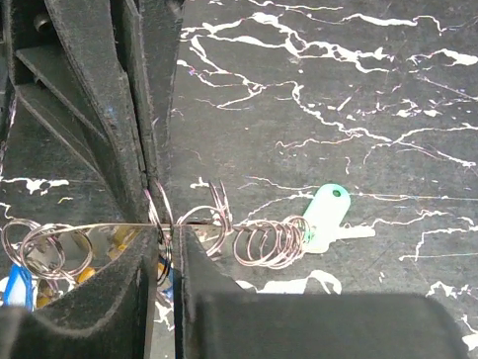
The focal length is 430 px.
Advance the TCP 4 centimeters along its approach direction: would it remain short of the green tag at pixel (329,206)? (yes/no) Yes
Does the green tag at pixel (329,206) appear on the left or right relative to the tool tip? right
